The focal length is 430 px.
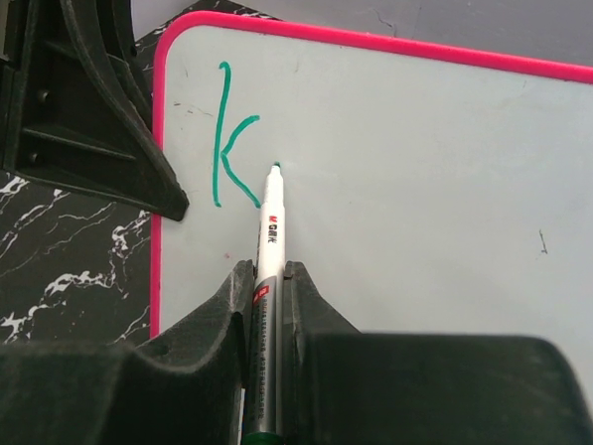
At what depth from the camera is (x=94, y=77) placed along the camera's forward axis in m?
0.176

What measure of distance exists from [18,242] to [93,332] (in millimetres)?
141

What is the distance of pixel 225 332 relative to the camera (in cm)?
8.3

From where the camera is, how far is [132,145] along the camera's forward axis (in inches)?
7.74

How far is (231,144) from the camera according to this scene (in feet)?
0.654

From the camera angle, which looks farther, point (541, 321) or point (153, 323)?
point (153, 323)

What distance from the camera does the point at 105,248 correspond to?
16.93 inches

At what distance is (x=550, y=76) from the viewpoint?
0.532 feet

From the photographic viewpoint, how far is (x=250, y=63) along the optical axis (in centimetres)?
18.5

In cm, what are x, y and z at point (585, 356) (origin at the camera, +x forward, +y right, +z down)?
(19.5, 13.2, 6.1)

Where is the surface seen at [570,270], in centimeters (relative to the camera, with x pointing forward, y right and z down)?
(18.4, 11.8, 2.1)

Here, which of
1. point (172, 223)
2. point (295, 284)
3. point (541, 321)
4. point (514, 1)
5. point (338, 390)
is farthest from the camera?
point (514, 1)

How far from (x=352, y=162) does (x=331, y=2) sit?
54.2 cm

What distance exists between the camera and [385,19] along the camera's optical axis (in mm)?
604

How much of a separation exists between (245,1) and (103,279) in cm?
55.0

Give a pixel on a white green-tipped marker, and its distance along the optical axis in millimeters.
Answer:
[271, 236], 153 millimeters

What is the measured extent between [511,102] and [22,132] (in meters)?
0.202

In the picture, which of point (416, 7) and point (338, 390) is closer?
point (338, 390)
